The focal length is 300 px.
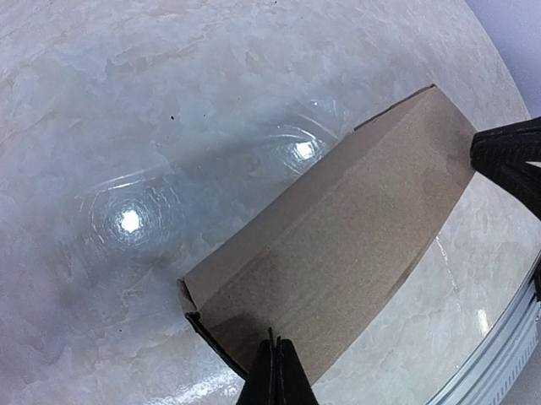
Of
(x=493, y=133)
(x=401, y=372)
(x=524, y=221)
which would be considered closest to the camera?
(x=493, y=133)

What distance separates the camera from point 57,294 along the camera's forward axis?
148 millimetres

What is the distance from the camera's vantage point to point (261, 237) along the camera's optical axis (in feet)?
0.402

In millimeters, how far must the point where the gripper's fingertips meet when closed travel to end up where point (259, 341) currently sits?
6

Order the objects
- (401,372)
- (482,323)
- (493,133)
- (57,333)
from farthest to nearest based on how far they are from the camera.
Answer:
1. (482,323)
2. (401,372)
3. (57,333)
4. (493,133)

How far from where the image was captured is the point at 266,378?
69 mm

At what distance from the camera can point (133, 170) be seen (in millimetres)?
179

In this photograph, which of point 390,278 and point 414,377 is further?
point 414,377

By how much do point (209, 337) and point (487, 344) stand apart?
343mm

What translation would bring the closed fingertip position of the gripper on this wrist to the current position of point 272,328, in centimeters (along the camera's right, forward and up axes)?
(-0.1, 0.3, 0.7)

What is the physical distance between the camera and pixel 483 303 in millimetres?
264

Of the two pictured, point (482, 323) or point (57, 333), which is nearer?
point (57, 333)

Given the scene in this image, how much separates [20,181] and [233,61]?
182 millimetres

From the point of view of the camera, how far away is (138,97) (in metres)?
0.187

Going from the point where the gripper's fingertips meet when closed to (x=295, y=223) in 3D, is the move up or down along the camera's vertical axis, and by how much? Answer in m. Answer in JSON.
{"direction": "up", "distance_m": 0.043}

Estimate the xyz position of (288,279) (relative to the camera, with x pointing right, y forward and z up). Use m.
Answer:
(0.006, 0.103, -0.027)

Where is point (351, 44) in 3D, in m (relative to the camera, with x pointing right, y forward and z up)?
(0.080, 0.263, 0.159)

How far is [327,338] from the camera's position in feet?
0.332

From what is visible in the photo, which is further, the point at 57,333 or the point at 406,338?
the point at 406,338

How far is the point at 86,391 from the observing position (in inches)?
5.53

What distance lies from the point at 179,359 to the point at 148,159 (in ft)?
0.430

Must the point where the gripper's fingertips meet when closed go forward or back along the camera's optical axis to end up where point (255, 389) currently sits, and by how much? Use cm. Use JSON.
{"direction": "back", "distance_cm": 3.0}

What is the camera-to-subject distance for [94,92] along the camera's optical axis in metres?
0.177

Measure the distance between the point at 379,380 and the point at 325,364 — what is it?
6.09 inches

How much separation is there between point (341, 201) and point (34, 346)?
0.674ft

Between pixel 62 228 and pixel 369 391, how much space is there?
0.258 meters

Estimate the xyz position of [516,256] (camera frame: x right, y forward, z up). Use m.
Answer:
(0.329, 0.303, -0.071)
